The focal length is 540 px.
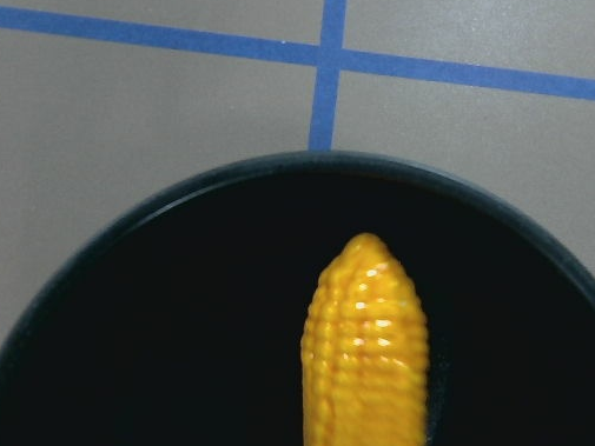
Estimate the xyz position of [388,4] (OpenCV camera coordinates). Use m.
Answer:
(0.041, -0.099, 0.243)

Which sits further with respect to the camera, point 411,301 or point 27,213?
point 27,213

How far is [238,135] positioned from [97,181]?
61 mm

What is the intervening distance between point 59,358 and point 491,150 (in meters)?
0.18

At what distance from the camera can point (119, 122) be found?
23.2cm

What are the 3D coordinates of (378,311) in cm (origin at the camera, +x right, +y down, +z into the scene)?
(2.1, 2.3, 14.2)

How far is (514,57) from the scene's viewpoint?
239 mm

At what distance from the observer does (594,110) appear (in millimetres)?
236

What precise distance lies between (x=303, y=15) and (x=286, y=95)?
39 mm

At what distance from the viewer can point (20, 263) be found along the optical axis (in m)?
0.22

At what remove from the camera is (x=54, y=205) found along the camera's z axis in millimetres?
227

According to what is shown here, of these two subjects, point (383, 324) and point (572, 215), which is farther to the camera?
point (572, 215)

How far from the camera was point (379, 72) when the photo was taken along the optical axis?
238 mm

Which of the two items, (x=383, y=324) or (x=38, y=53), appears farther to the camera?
(x=38, y=53)

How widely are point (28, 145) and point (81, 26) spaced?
0.06 m

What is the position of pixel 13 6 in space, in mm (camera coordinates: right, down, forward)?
(-123, -94, 240)

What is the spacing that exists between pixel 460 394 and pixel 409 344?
78 millimetres

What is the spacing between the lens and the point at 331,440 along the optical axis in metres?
0.13

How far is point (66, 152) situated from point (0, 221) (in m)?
0.04

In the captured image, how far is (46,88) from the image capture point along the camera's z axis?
23.5 centimetres

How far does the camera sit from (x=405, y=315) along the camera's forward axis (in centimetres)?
14.3
